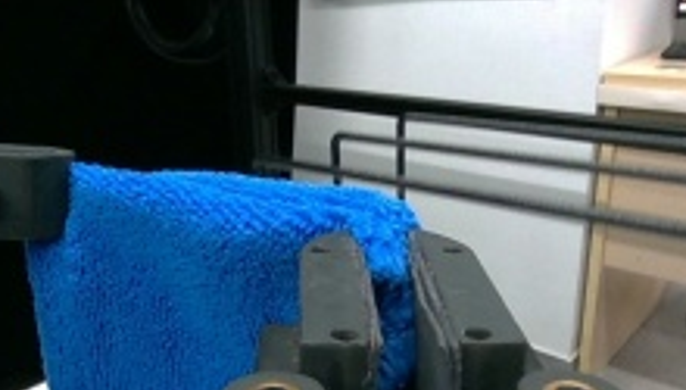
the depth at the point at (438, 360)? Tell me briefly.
Somewhere near 0.08 meters.

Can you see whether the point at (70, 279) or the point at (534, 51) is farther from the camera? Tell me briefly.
That would be the point at (534, 51).

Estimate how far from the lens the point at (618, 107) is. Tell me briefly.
Its depth is about 1.36 meters.

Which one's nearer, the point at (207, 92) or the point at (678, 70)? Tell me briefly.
The point at (678, 70) is closer.

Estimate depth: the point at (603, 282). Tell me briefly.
The camera is 1.53 meters from the point at (603, 282).

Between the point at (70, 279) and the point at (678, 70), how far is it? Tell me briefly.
About 1.42 meters, straight-line.

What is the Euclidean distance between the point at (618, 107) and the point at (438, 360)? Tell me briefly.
It comes to 1.40 meters.

